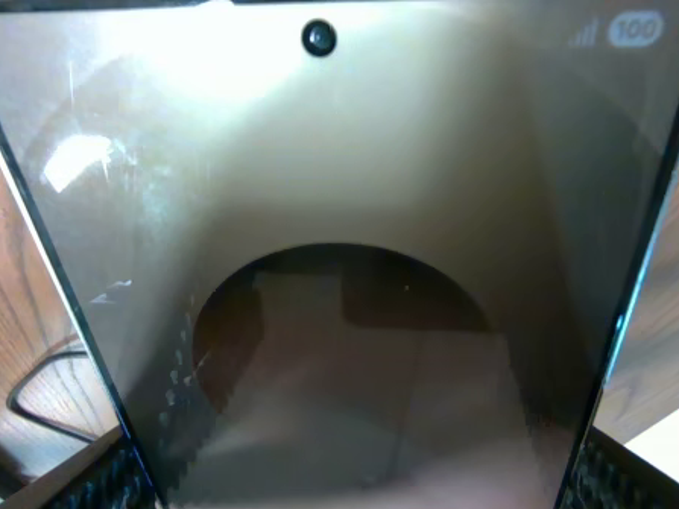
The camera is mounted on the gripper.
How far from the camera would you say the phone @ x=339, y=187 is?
0.064 m
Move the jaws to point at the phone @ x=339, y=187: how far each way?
left: 0.002 m / up: 0.054 m
